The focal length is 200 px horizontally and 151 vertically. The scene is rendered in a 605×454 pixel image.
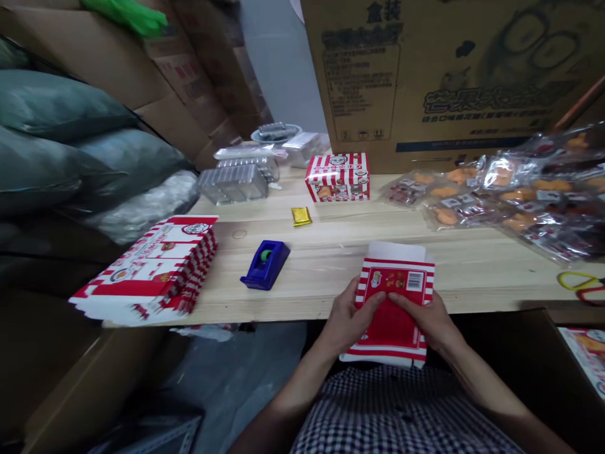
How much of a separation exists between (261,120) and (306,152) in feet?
3.760

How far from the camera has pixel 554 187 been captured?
16.14 inches

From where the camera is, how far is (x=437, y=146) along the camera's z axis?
601mm

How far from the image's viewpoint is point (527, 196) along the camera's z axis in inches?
17.41

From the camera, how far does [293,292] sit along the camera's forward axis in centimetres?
49.6

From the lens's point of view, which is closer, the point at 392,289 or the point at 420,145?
the point at 392,289

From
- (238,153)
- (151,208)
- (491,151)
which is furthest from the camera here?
(151,208)

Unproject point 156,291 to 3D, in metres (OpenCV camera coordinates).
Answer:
(-0.261, 0.157, 0.436)

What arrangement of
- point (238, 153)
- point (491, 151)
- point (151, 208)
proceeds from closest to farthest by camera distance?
point (491, 151) → point (238, 153) → point (151, 208)

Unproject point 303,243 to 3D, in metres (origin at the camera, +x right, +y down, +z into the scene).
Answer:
(0.007, 0.067, 0.603)

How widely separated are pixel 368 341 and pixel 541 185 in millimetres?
698

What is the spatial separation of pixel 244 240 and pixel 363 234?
37.2cm

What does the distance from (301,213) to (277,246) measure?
19.5 centimetres

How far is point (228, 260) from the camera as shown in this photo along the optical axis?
634mm

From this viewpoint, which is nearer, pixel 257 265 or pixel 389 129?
pixel 257 265

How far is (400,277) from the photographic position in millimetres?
309

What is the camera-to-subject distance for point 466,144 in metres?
0.565

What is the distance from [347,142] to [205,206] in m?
0.614

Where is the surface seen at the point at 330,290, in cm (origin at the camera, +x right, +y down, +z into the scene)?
(7.0, 20.2, 47.3)

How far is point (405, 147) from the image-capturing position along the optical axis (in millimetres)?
632

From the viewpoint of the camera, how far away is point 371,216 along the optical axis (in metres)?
0.621

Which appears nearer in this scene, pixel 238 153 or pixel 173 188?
pixel 238 153

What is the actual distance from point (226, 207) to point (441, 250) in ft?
2.485
